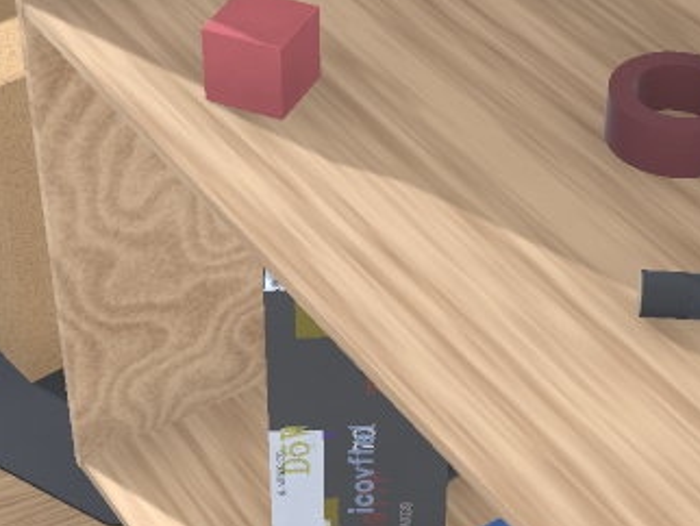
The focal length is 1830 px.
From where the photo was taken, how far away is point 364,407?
0.67 metres

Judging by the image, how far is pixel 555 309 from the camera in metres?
0.55

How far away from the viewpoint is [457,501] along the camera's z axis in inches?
32.49

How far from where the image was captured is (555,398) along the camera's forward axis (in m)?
0.52

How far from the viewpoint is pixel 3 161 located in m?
0.81

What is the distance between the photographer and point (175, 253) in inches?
31.76

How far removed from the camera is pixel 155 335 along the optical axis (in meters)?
0.83

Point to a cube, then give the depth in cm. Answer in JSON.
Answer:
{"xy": [261, 53], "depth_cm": 61.7}
